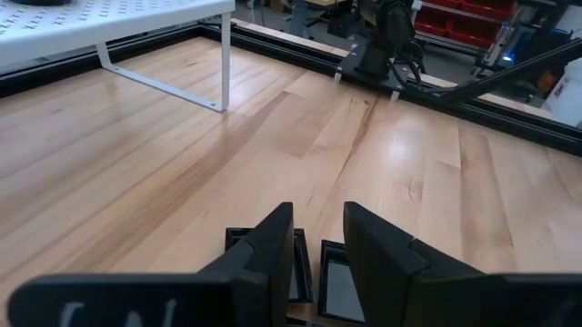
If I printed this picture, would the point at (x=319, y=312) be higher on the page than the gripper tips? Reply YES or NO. NO.
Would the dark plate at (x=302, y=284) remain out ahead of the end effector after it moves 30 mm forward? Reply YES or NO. YES.
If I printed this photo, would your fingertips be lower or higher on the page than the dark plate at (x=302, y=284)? In the photo, the fingertips appear higher than the dark plate at (x=302, y=284).
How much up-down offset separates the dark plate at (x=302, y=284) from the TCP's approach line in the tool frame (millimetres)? Around 96 mm down, I think.
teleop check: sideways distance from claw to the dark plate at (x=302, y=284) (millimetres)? 4 mm to the left or so.
